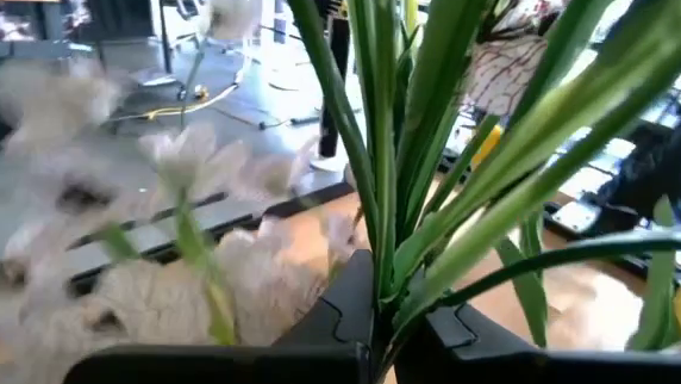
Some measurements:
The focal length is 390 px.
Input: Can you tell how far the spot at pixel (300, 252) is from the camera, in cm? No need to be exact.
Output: Somewhere near 57cm.
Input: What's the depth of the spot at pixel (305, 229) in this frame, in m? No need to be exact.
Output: Approximately 0.62m.
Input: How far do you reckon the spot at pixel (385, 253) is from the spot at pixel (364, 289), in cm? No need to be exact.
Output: My estimate is 1cm.
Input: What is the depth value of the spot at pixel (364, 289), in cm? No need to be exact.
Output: Its depth is about 8cm.
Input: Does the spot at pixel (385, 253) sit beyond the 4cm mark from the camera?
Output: Yep.
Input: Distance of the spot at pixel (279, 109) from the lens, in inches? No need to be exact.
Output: I'd estimate 132in.
